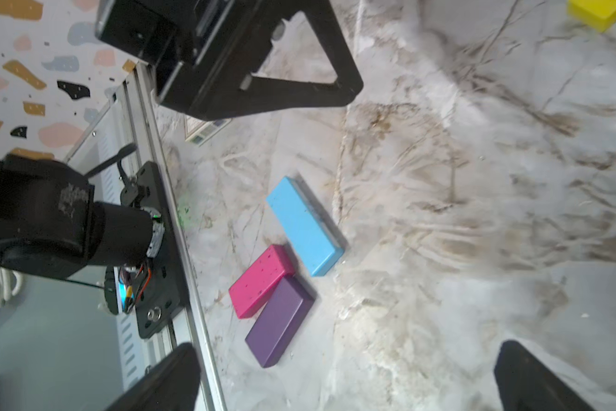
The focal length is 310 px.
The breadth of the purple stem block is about 32 mm.
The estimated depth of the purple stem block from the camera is 247 mm.
